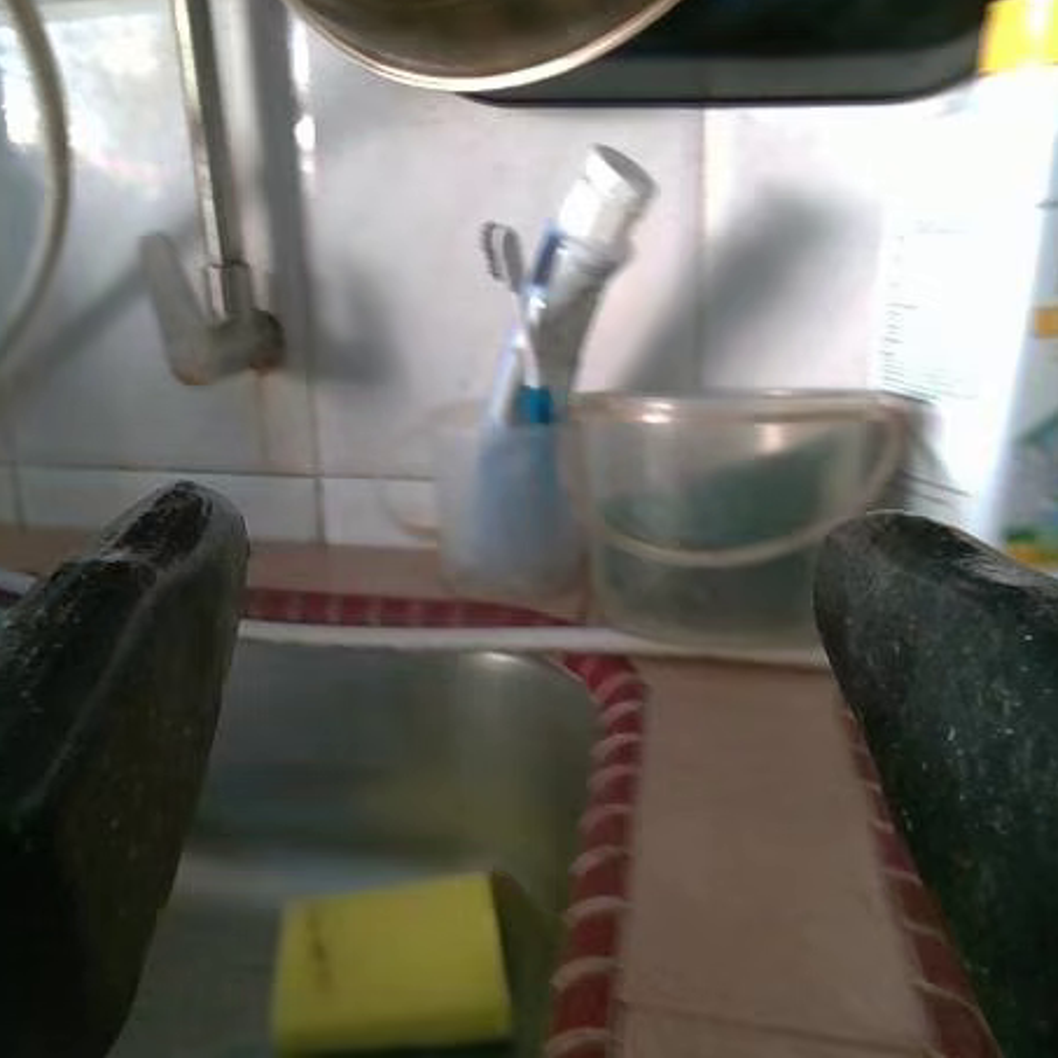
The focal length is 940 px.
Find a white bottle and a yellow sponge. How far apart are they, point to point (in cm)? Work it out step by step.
White bottle: pixel (1040, 246), depth ≈ 29.7 cm
Yellow sponge: pixel (395, 965), depth ≈ 38.5 cm
Offset in the image plane ≈ 34.8 cm
Depth offset = 38.5 − 29.7 = 8.8 cm
Straight-line distance = √(offset in the image plane² + depth offset²) = √(34.8² + 8.8²) = 35.9 cm
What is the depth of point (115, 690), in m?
0.065
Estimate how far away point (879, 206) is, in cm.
39.8
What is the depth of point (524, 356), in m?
0.375
